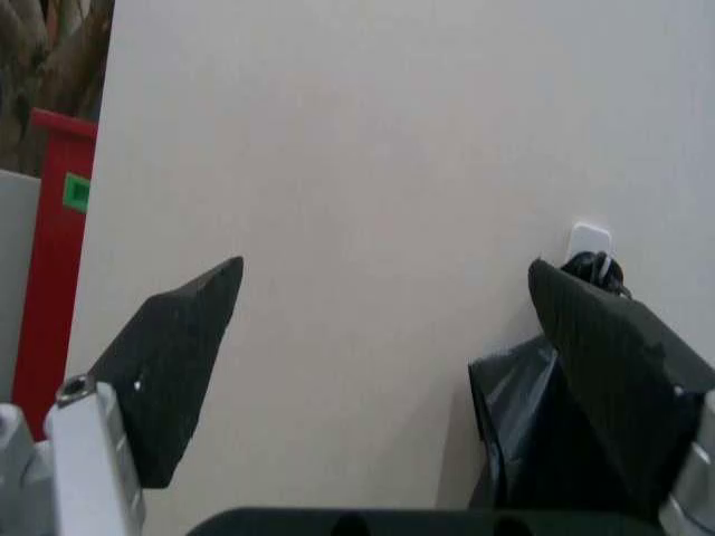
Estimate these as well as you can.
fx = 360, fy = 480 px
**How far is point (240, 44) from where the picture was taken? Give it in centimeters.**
Around 41.3 centimeters.

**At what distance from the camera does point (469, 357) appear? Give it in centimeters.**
Somewhere near 45.1 centimeters.

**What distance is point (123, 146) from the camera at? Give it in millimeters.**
Estimated at 419 millimeters.

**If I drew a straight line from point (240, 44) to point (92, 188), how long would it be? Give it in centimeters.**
About 21.6 centimeters.

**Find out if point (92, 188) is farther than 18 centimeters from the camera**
Yes

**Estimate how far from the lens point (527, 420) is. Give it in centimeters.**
Looks like 36.8 centimeters.

